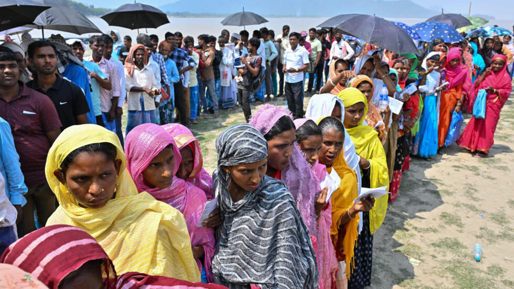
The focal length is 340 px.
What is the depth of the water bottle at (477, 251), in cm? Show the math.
Edges: (477, 243), (477, 261)
True span ~ 19.5 cm
Apparent span = 261 - 243 = 18 px
Depth = focal length * true span / apparent span = 340 * 19.5 / 18 = 368.3 cm
